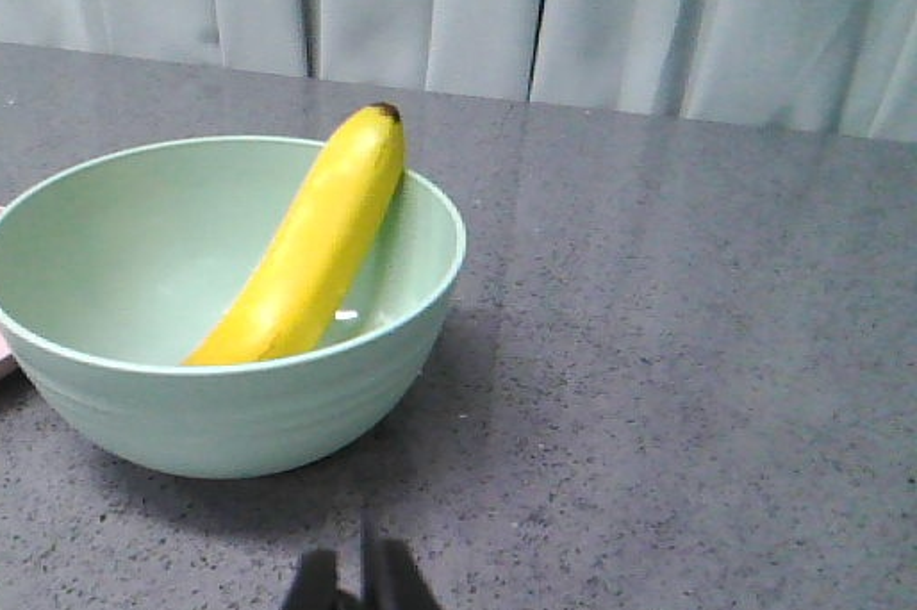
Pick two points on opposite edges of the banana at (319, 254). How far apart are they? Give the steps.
Actual size ~ 4.2 cm
Opposite edges: (278, 228), (356, 278)
Size in pixels = sqrt((356 - 278)**2 + (278 - 228)**2) = 93 px
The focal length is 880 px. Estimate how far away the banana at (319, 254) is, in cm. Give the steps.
Distance from the camera = focal length * actual size / size in pixels = 880 * 4.2 / 93 = 39.7 cm
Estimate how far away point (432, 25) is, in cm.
73.3
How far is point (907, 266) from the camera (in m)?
0.525
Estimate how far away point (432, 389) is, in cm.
43.0
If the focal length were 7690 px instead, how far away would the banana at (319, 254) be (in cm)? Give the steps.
Distance from the camera = focal length * actual size / size in pixels = 7690 * 4.2 / 93 = 347.3 cm
